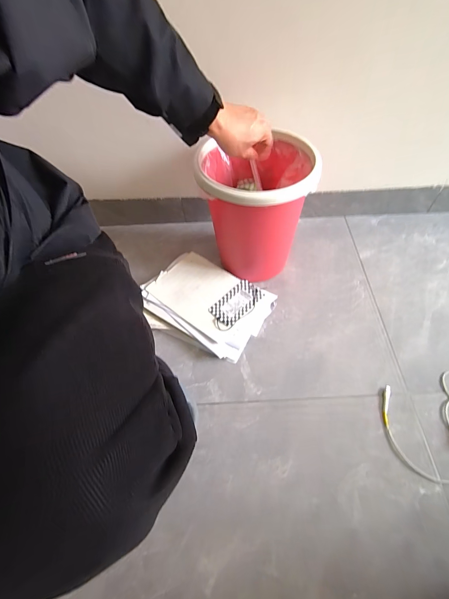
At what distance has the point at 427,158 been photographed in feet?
2.546

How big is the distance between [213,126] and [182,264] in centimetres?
38.3

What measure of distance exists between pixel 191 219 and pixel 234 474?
0.739 metres

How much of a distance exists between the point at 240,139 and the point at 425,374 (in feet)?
2.009

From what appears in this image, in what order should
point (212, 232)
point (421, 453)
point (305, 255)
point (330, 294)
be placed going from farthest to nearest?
point (212, 232), point (305, 255), point (330, 294), point (421, 453)

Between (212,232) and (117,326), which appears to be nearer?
(117,326)

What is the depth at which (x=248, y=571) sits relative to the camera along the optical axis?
413mm

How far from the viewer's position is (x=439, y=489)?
17.90 inches

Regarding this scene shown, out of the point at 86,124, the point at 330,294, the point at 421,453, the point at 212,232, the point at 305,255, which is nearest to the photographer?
the point at 421,453

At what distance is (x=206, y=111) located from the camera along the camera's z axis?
428mm

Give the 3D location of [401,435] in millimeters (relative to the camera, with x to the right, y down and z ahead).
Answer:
(358, 275, 516)

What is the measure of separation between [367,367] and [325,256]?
350mm

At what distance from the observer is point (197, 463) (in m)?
0.518

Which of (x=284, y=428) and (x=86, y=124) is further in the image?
(x=86, y=124)

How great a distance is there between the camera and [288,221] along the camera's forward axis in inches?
25.73

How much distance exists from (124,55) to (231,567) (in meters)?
0.735

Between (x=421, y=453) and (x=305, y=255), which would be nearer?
(x=421, y=453)

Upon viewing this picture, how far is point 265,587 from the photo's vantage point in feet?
1.314

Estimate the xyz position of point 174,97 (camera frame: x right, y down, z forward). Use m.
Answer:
(-0.063, -0.260, 0.392)

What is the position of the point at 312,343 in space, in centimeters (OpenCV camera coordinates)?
(21.5, 10.9, 65.8)

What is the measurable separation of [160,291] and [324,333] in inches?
16.86

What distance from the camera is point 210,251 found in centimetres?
85.8

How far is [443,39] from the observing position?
587 millimetres
